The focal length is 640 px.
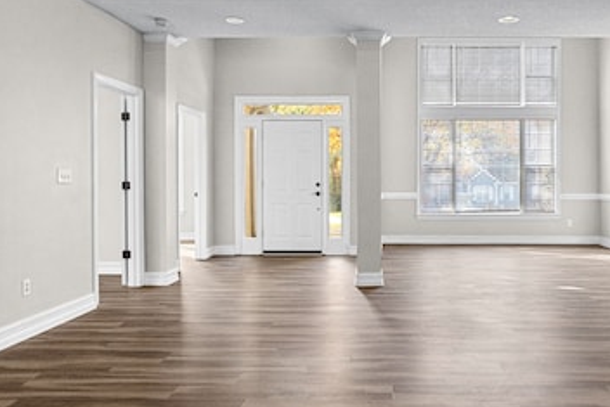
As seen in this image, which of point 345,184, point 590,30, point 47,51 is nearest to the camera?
point 47,51

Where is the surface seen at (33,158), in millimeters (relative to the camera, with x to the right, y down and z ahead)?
(-1990, -344, 5003)

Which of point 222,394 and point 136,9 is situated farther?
point 136,9

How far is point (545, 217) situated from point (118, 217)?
6638 millimetres

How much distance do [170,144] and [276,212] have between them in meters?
2.80

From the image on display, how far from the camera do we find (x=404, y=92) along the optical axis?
1041 centimetres

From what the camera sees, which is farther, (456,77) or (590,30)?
(456,77)

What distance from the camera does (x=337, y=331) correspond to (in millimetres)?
4803

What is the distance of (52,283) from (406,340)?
2823 millimetres

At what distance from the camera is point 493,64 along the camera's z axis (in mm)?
10316

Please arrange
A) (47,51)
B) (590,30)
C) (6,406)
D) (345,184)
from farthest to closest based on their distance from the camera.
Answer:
(345,184)
(590,30)
(47,51)
(6,406)

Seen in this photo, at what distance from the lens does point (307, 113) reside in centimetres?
958

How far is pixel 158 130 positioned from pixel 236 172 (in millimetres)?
2719

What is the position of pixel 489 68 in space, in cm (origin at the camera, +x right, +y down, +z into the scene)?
(309, -227, 1032)

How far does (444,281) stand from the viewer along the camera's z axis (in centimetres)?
694

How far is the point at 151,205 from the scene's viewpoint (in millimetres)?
7023

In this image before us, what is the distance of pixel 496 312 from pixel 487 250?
457 centimetres

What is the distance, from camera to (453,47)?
405 inches

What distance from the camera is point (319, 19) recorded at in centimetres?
604

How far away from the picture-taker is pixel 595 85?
10039mm

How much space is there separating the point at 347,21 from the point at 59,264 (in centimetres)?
332

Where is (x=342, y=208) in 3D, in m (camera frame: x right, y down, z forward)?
(0.57, 0.07, 9.56)

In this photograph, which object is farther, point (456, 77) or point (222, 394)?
point (456, 77)
